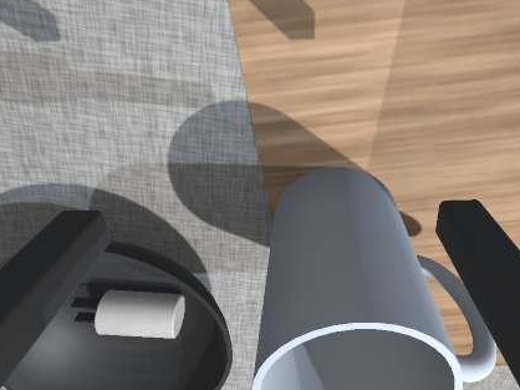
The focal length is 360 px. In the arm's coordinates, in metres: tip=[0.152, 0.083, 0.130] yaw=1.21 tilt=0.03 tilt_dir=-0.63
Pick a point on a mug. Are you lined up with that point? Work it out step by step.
Mug: at (348, 285)
Going straight down, the gripper lands at: (288, 109)
Error right in the picture ≈ 0.024 m
Error up in the picture ≈ -0.035 m
Picture right, in the arm's axes = (cos(yaw), sin(yaw)) = (cos(1.21), sin(1.21)) = (0.353, 0.936)
Picture up, in the arm's axes = (-sin(yaw), cos(yaw)) = (-0.936, 0.353)
Move = error right × picture right + error up × picture up = 0.024 × (0.353, 0.936) + (-0.035) × (-0.936, 0.353) = (0.041, 0.010) m
Target = tip + move = (0.152, 0.083) + (0.041, 0.010) = (0.193, 0.093) m
Distance to move = √(0.041² + 0.010²) = 0.042 m
Lined up (within 0.02 m)? 0.042 ≥ 0.02, so no
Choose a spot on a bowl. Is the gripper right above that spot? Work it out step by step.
Bowl: at (123, 364)
Going straight down, the gripper lands at: (288, 109)
Error right in the picture ≈ -0.125 m
Error up in the picture ≈ -0.183 m
Picture right, in the arm's axes = (cos(yaw), sin(yaw)) = (cos(1.21), sin(1.21)) = (0.353, 0.936)
Picture up, in the arm's axes = (-sin(yaw), cos(yaw)) = (-0.936, 0.353)
Move = error right × picture right + error up × picture up = -0.125 × (0.353, 0.936) + (-0.183) × (-0.936, 0.353) = (0.127, -0.182) m
Target = tip + move = (0.152, 0.083) + (0.127, -0.182) = (0.279, -0.099) m
Distance to move = √(0.127² + (-0.182)²) = 0.222 m
Lined up (within 0.02 m)? 0.222 ≥ 0.02, so no
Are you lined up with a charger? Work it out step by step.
Charger: at (133, 313)
Going straight down, the gripper lands at: (288, 109)
Error right in the picture ≈ -0.099 m
Error up in the picture ≈ -0.120 m
Picture right, in the arm's axes = (cos(yaw), sin(yaw)) = (cos(1.21), sin(1.21)) = (0.353, 0.936)
Picture up, in the arm's axes = (-sin(yaw), cos(yaw)) = (-0.936, 0.353)
Move = error right × picture right + error up × picture up = -0.099 × (0.353, 0.936) + (-0.120) × (-0.936, 0.353) = (0.077, -0.135) m
Target = tip + move = (0.152, 0.083) + (0.077, -0.135) = (0.229, -0.052) m
Distance to move = √(0.077² + (-0.135)²) = 0.155 m
Lined up (within 0.02 m)? 0.155 ≥ 0.02, so no
